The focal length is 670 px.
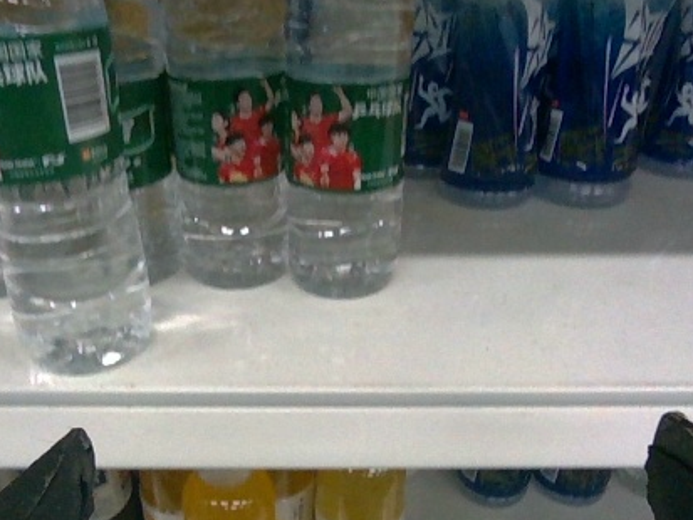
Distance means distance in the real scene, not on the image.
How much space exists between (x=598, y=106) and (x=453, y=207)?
0.116 metres

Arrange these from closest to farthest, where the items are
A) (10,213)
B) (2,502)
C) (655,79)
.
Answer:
(2,502) → (10,213) → (655,79)

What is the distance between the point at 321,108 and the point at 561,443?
18.9cm

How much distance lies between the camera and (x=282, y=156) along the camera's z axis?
358mm

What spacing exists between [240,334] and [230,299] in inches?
1.45

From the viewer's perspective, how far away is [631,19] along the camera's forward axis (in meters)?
0.441

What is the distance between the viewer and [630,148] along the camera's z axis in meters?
0.484

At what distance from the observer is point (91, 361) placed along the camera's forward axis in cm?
29.6

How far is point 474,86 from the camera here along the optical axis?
18.41 inches

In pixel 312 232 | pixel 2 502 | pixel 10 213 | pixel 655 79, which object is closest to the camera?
pixel 2 502

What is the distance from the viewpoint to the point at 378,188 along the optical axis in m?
0.343

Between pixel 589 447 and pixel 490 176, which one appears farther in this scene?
pixel 490 176

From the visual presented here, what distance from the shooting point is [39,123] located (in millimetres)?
244

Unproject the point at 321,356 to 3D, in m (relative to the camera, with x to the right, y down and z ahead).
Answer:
(-0.012, 0.047, 0.321)

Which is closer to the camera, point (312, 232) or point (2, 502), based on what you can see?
point (2, 502)

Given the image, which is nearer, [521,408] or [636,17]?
[521,408]

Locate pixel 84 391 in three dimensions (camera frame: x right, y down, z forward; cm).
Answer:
(-11.7, 5.9, 29.1)

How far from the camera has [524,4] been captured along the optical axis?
0.436m

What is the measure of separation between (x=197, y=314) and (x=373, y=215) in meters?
0.106

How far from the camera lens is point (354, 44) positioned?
31.3cm

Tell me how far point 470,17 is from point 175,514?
398 mm

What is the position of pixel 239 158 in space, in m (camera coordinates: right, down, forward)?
(-0.054, -0.051, 0.340)

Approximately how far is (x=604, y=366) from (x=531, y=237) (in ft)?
0.482
